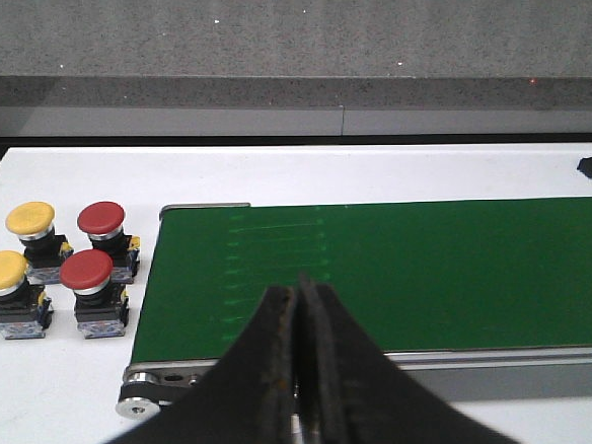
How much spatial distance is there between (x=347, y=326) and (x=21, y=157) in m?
0.62

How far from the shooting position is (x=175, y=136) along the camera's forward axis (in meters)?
0.62

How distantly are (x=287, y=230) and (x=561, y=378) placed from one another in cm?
23.3

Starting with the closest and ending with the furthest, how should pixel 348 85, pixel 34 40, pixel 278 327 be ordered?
pixel 278 327 < pixel 348 85 < pixel 34 40

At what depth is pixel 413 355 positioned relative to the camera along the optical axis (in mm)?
341

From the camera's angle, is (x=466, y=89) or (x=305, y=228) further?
(x=466, y=89)

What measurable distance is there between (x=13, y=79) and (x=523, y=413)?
59.9 centimetres

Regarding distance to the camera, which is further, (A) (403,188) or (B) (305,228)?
(A) (403,188)

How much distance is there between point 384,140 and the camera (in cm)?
63.5

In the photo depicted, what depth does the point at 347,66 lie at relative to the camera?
0.58m

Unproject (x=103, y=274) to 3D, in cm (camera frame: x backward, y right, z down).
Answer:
(-37.8, -14.5, 3.9)

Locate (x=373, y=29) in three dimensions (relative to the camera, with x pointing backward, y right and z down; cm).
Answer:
(-65.2, 10.3, -25.4)

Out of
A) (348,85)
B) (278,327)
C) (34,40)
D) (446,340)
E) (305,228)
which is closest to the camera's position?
(278,327)

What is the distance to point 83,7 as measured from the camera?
0.69 meters

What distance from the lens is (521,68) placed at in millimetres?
575

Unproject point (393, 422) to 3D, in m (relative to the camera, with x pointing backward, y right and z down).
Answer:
(-0.062, 0.012, 0.024)

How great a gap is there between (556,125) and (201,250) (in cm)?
47.9

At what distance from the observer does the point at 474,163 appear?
601mm

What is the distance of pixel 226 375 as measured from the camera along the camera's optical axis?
0.246 feet

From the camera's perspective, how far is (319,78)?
559 millimetres

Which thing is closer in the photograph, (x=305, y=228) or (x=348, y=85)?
(x=305, y=228)

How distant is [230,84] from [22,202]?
262 millimetres

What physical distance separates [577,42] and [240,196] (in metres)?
0.47
